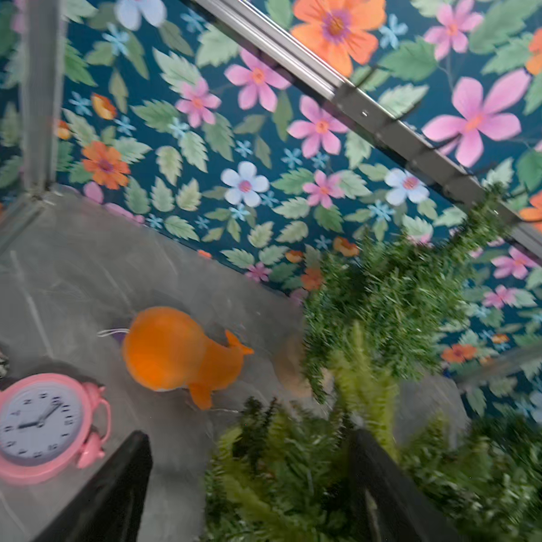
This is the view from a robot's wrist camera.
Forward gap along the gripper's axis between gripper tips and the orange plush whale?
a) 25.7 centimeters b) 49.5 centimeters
a
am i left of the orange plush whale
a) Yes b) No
b
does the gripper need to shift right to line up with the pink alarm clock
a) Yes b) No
b
